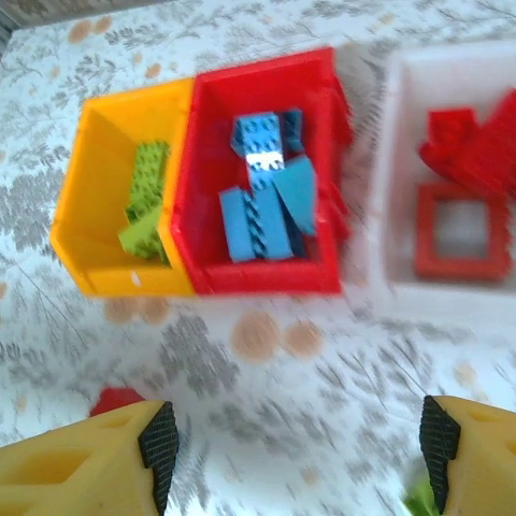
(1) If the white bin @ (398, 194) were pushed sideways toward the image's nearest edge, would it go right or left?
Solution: Right.
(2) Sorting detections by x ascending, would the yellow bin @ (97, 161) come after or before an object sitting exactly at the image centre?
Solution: Before.
